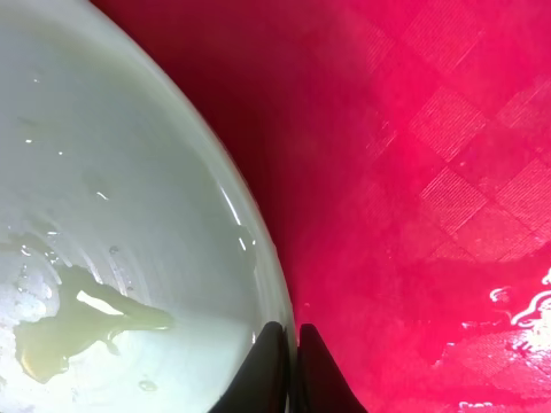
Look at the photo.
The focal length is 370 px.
what depth is pixel [546, 155] at
I need it in cm. Digits only. -> 7.6
For the log: distance between pixel [546, 155] and pixel [255, 77]? I need it in cm. Digits only. -> 6.6
Find the real distance, not the image one, between pixel [56, 186] and pixel [381, 318]. I need it in cm. Digits only. -> 9.3
Looking at this photo, what's the depth of pixel [381, 318]? I need it in cm. Digits only. -> 9.9
What's the camera's distance to pixel [56, 186]? I need it in cm. Digits only. -> 10.0
Less than 10 centimeters between the lens and pixel [277, 343]? Reply YES or NO. -> YES.
How far back from the lens is pixel [242, 142]? I need it in cm. Digits only. -> 9.1
If I'm looking through this camera, how far away is pixel [255, 77]? I need it in cm. Digits only. -> 8.5
